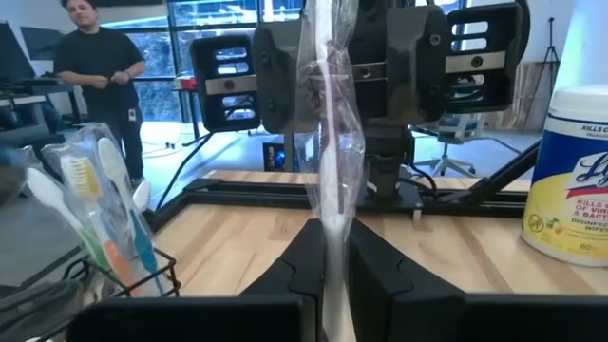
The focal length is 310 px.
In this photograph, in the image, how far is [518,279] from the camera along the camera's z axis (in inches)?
14.27

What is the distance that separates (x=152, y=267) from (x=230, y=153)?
3782 millimetres

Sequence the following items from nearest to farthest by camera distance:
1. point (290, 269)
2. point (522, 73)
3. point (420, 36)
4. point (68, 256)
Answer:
point (290, 269), point (420, 36), point (68, 256), point (522, 73)

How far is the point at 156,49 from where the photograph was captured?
4668mm

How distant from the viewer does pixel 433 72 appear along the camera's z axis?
16.3 cm

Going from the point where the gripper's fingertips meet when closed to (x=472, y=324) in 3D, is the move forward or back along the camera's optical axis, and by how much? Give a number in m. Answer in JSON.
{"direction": "back", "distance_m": 0.073}

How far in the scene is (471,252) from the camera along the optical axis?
0.417 m

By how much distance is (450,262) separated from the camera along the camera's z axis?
1.304 feet

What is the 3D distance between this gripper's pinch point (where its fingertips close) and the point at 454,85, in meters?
0.129

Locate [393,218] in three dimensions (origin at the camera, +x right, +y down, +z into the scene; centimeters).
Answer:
(14.8, 7.4, 51.7)

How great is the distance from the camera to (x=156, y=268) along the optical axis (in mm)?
240

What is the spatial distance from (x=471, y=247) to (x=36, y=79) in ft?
14.077

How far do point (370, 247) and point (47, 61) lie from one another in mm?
4553

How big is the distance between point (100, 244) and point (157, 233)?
0.913ft

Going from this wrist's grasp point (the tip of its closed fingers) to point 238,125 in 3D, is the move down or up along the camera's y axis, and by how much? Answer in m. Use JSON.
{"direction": "up", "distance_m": 0.051}

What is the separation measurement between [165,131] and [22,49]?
189.6 cm

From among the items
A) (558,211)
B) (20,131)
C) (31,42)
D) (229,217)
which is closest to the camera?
(558,211)

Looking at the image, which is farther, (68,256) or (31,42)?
(31,42)

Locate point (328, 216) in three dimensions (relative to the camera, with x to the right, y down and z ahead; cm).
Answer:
(0.7, 1.4, 9.9)

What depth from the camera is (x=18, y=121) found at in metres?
2.967

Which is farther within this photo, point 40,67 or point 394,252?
point 40,67

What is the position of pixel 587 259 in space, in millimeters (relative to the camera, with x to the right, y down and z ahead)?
(346, 105, 373)

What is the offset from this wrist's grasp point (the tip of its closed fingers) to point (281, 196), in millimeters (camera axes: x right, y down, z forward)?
(-55, 22, 464)

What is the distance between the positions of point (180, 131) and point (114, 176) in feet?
16.339

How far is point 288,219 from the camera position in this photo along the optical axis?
51.9 cm

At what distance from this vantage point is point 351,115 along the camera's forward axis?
10.3cm

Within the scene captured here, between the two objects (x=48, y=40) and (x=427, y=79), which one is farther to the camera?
(x=48, y=40)
